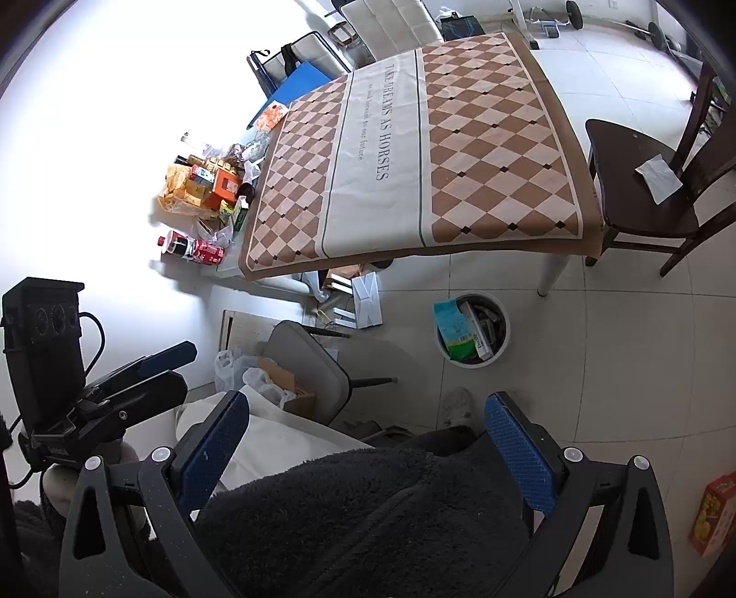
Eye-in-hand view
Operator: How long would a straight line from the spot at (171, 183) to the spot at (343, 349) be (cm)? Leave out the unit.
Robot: 103.6
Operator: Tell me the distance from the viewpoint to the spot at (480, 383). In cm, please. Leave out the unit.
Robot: 101.9
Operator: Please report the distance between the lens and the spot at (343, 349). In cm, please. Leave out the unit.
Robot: 136.0
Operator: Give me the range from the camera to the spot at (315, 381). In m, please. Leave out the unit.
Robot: 0.896
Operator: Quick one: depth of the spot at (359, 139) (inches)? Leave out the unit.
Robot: 24.4
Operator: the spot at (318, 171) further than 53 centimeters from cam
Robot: Yes
